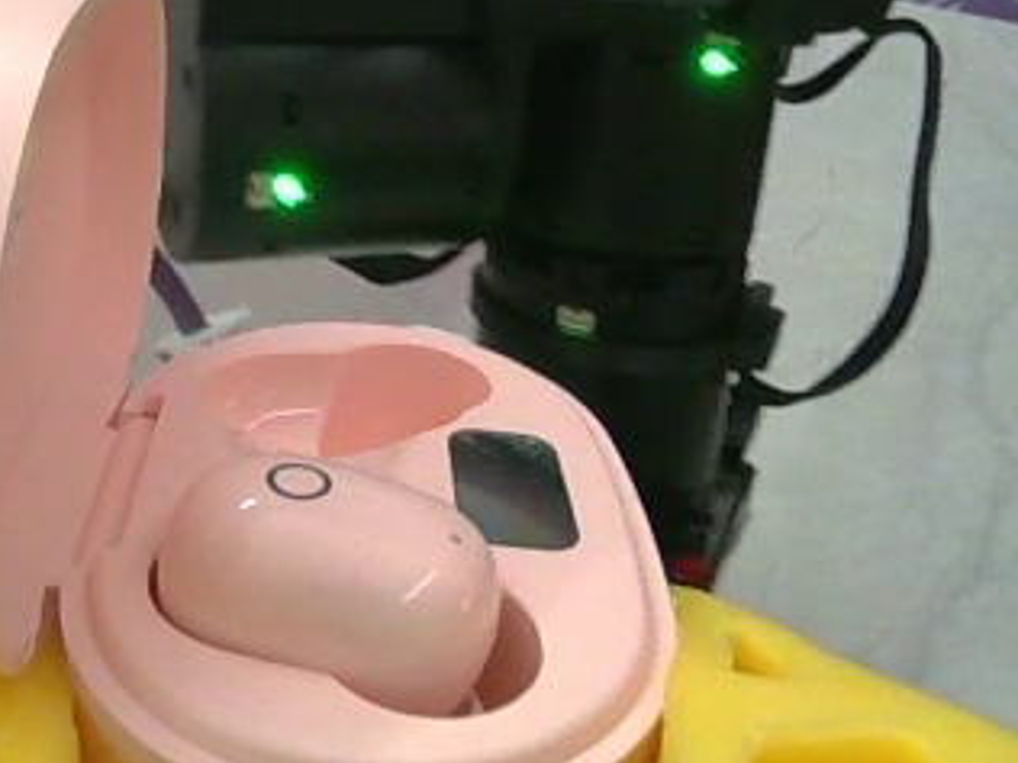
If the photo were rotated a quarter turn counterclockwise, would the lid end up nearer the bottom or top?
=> bottom
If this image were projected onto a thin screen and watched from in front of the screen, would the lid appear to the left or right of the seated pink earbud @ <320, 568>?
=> left
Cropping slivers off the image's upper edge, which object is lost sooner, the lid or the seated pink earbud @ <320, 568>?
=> the lid
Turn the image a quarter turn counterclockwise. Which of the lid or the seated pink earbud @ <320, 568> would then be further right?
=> the seated pink earbud
